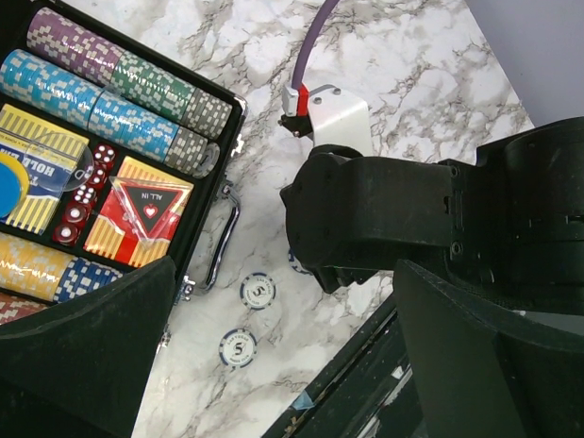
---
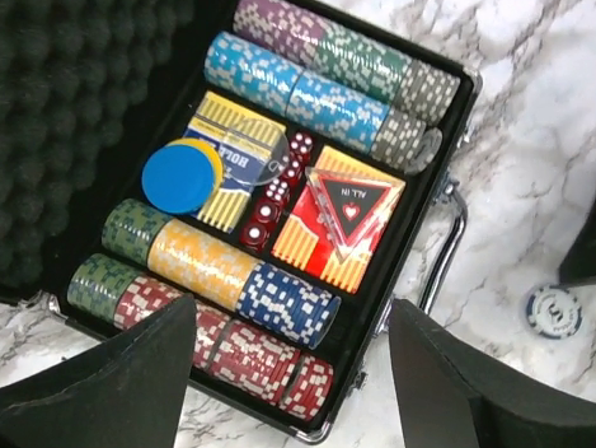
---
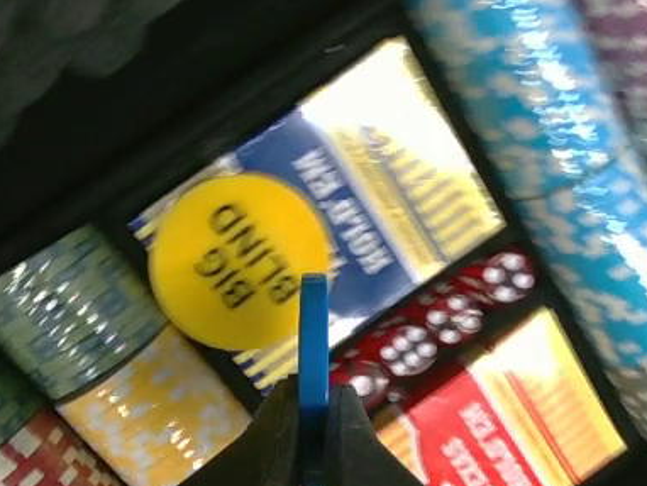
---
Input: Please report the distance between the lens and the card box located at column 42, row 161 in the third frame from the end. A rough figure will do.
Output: 31cm
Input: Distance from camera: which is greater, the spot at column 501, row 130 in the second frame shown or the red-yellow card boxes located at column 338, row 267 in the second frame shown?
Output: the spot at column 501, row 130 in the second frame shown
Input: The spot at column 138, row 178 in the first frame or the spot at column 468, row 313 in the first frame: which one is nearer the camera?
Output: the spot at column 468, row 313 in the first frame
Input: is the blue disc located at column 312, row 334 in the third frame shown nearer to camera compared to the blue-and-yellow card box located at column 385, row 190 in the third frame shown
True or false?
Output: true
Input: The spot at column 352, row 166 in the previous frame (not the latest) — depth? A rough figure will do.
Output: 37cm
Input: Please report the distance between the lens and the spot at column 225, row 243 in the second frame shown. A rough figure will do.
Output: 34cm
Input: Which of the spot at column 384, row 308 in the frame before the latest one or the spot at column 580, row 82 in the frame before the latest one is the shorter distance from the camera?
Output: the spot at column 384, row 308 in the frame before the latest one
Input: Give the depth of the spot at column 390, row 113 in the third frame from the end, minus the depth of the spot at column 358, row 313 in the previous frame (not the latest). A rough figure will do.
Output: 17cm
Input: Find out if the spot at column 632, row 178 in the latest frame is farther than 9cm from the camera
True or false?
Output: true
